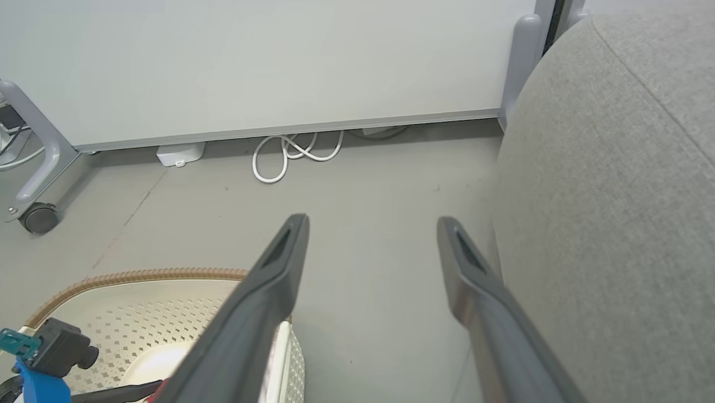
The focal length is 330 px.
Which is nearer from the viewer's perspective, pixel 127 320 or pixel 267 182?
pixel 127 320

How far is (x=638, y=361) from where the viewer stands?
0.401 ft

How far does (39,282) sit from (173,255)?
0.25m

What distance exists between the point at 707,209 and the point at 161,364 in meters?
0.56

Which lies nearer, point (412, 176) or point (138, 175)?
point (412, 176)

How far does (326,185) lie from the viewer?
0.64 m

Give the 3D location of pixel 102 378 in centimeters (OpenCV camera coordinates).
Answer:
(-31.5, 21.8, 39.4)

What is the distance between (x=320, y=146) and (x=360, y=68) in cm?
21.1

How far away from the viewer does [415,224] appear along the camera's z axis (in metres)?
0.54

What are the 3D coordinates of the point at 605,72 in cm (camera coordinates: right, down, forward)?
(15.9, -8.3, 19.6)

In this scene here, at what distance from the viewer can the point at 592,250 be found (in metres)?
0.16

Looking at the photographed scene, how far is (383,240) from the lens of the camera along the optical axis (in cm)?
53.3

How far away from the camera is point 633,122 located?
0.16 meters

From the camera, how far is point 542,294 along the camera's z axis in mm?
214

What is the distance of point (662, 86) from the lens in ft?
0.52

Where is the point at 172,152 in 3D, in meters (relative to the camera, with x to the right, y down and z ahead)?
(-0.411, -0.109, 0.737)

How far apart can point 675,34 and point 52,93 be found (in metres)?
0.91

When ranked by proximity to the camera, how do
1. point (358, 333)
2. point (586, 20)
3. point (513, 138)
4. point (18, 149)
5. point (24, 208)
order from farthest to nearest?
point (18, 149) → point (24, 208) → point (358, 333) → point (513, 138) → point (586, 20)

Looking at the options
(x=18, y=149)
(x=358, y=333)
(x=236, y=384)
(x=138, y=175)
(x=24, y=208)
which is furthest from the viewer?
(x=18, y=149)

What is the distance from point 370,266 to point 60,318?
1.238 ft

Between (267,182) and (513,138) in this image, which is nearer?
(513,138)

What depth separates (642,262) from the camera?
0.13m

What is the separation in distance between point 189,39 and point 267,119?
178mm
